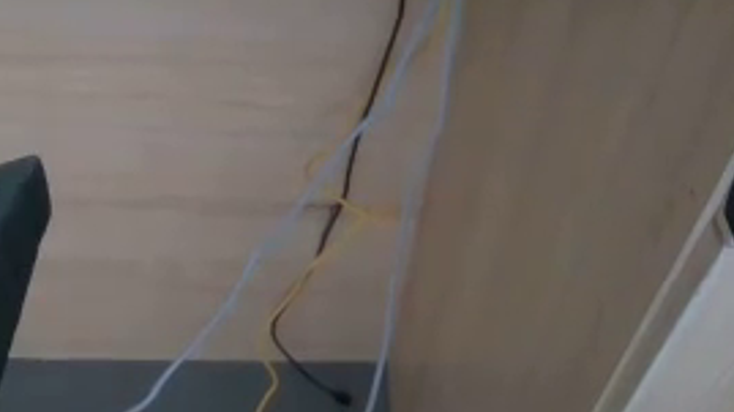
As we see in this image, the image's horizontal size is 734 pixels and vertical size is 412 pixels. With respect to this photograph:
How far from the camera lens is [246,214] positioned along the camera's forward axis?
1041 mm

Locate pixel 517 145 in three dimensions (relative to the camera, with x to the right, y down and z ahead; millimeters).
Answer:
(110, -44, 685)

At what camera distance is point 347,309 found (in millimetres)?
1161

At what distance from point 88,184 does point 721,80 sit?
752 mm

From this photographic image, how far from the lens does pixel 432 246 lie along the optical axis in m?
0.964

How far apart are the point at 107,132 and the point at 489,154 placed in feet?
1.367

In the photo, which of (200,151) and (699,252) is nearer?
(699,252)

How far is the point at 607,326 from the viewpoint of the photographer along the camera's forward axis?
50.8cm

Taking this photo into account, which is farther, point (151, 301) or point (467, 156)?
point (151, 301)

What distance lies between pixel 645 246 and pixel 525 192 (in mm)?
199

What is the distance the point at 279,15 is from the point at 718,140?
53.5 centimetres

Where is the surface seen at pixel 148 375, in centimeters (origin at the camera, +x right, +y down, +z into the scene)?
(-28.9, 22.5, 119.9)

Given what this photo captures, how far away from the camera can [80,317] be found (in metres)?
1.156

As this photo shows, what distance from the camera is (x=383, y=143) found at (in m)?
0.961

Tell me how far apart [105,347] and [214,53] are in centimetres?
51.0

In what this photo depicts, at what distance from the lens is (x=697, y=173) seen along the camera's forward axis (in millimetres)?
414

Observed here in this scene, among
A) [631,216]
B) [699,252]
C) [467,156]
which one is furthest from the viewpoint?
[467,156]

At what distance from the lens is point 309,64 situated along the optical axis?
0.895 metres

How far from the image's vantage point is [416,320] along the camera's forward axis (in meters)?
1.041

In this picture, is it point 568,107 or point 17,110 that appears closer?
point 568,107

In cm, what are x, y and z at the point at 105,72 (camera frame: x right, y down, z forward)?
(-25.7, -13.0, 89.1)

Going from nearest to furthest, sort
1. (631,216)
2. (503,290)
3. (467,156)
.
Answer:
(631,216), (503,290), (467,156)

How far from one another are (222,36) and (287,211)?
243 mm
